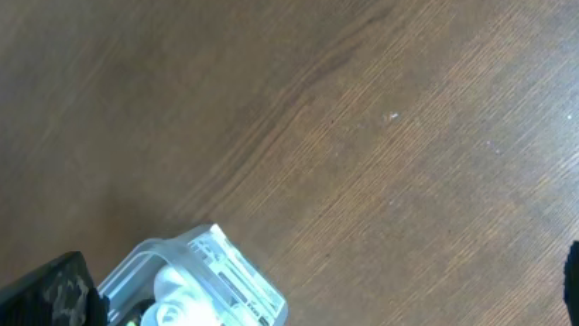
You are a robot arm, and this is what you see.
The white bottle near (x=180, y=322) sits 0.30 m from the gripper's fingertips.
